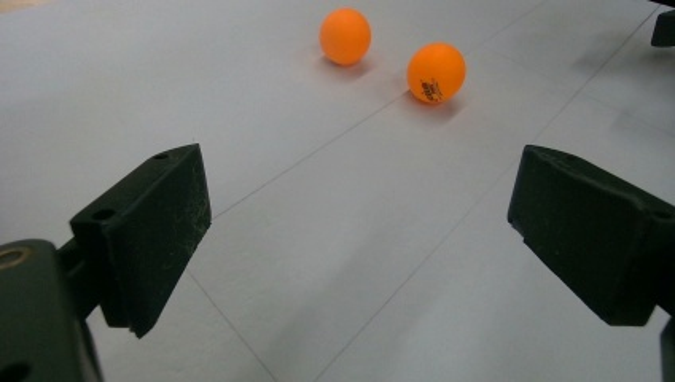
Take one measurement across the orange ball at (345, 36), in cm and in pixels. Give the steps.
Physical span: about 3.7 cm
Endpoints: (320, 36), (370, 36)
Apparent span = 370 - 320 = 50 px
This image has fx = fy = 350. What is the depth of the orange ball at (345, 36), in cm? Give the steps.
Distance = focal length * physical span / apparent span = 350 * 3.7 / 50 = 25.9 cm
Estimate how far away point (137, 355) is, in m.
0.137
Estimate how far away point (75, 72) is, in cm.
24.9
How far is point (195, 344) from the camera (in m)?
0.141
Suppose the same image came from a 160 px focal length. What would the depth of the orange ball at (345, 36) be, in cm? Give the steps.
Distance = focal length * physical span / apparent span = 160 * 3.7 / 50 = 11.8 cm
